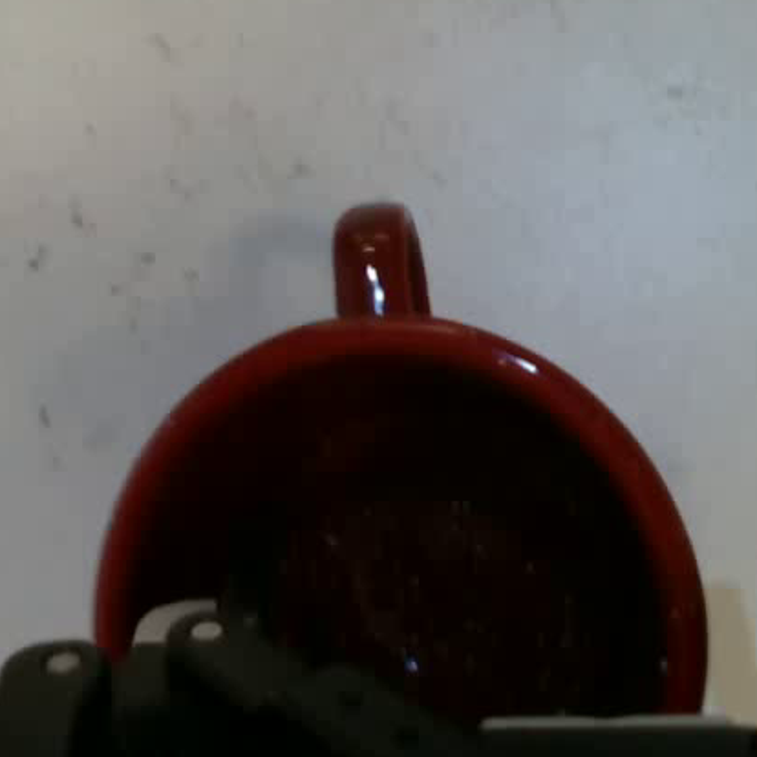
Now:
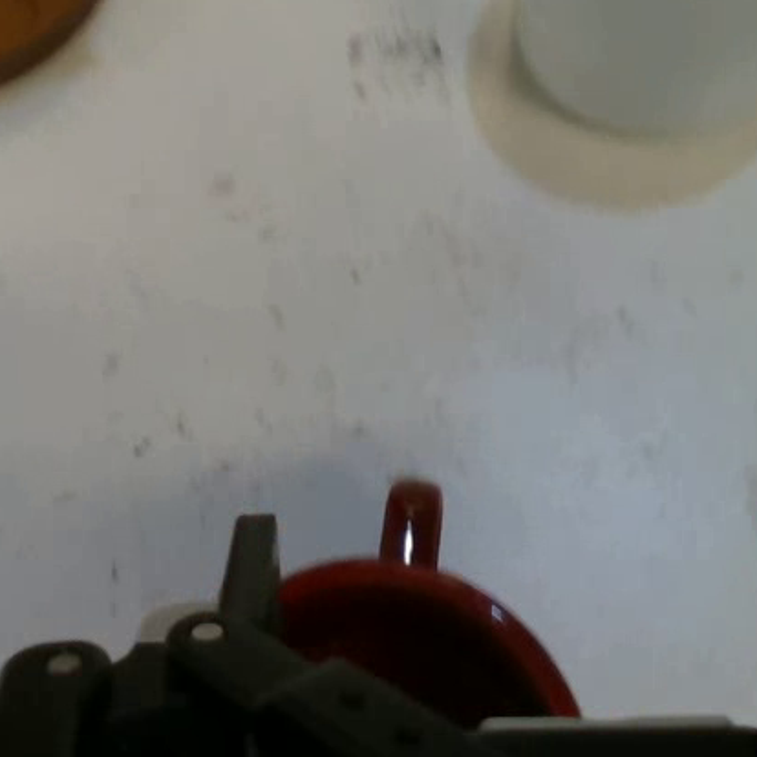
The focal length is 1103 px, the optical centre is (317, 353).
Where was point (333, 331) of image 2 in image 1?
[235, 47]
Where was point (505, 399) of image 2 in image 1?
[476, 75]
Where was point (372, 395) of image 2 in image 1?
[304, 118]
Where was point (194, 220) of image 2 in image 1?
out of view
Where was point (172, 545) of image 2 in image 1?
[105, 368]
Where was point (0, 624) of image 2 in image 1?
out of view
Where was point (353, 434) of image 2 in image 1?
[292, 173]
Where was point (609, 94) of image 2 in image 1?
out of view
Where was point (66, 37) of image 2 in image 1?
out of view
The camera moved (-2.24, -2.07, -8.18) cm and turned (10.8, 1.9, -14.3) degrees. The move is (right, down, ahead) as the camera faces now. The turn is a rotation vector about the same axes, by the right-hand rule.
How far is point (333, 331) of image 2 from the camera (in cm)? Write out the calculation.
In image 1: (235, 47)
Lens distortion: small
With the camera's turn undone = (235, 47) rotated by (-10.8, -1.9, 14.3) degrees = (252, 245)
Shift in y = 245 - 331 = -86 px
Pixels from centre = 245 - 353 = -108 px
Depth = (focal length × move down - pixels from centre × move ahead) / shift = (1103 × (-2.07) - (-108) × (-8.18)) / (-86) = (-2283.21 - 883.44) / (-86) = -3166.65 / (-86) = 36.8 cm
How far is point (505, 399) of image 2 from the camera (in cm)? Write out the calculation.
In image 1: (476, 75)
Lens distortion: small
With the camera's turn undone = (476, 75) rotated by (-10.8, -1.9, 14.3) degrees = (472, 329)
Shift in y = 329 - 399 = -70 px
Pixels from centre = 329 - 353 = -24 px
Depth = (focal length × move down - pixels from centre × move ahead) / shift = (1103 × (-2.07) - (-24) × (-8.18)) / (-70) = (-2283.21 - 196.32) / (-70) = -2479.53 / (-70) = 35.4 cm
